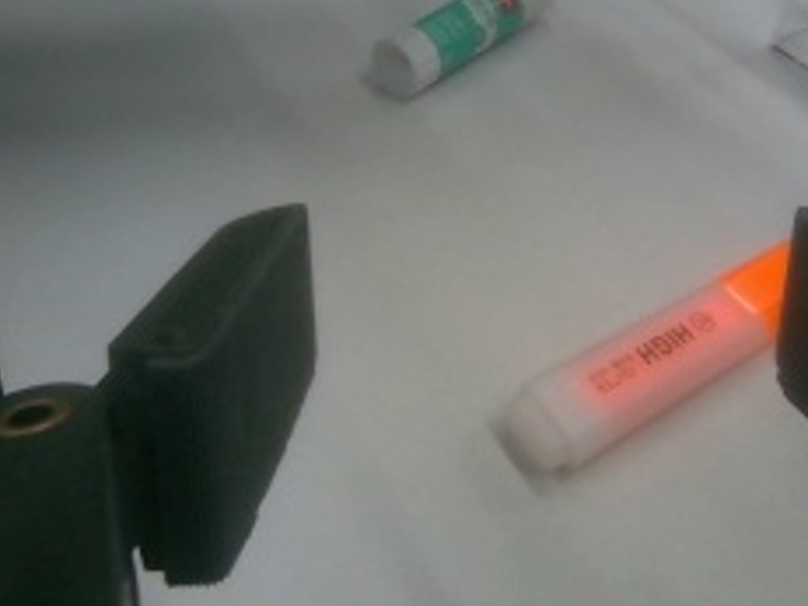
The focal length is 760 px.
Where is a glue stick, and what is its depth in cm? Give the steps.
Pixel: (606, 390)
Edge pixels: (638, 328), (678, 398)
Apparent span = sqrt((678 - 638)^2 + (398 - 328)^2) = 81 px
Physical span ≈ 2.2 cm
Depth = focal length * physical span / apparent span = 760 * 2.2 / 81 = 20.6 cm
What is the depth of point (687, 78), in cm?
33.6
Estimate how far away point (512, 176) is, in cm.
28.1
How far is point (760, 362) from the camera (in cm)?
23.1
